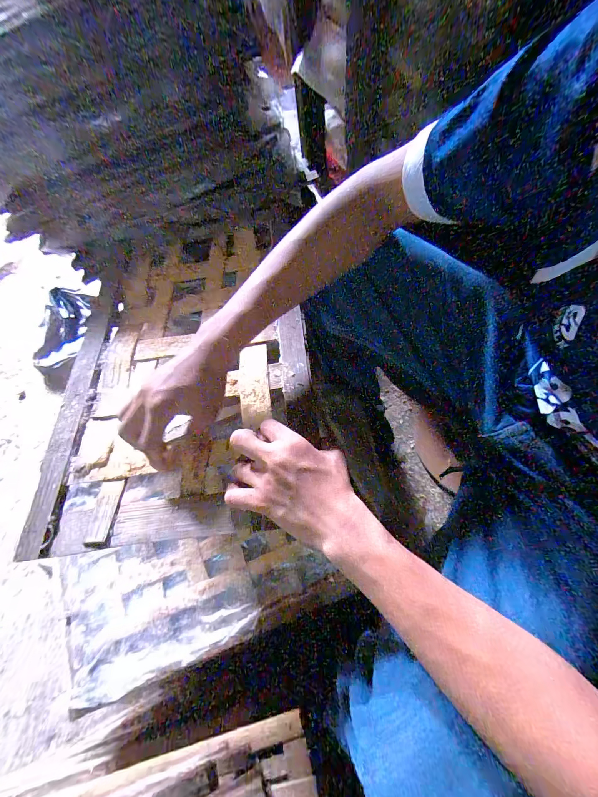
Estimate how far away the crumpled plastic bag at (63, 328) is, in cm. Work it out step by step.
Opposite edges: (72, 289), (53, 369)
True span ≈ 26.7 cm
Span in the image = √((72 - 53)² + (369 - 289)²) = 82 px
Focal length ≈ 300 px
Distance = focal length × true span / span in the image = 300 × 26.7 / 82 = 97.7 cm
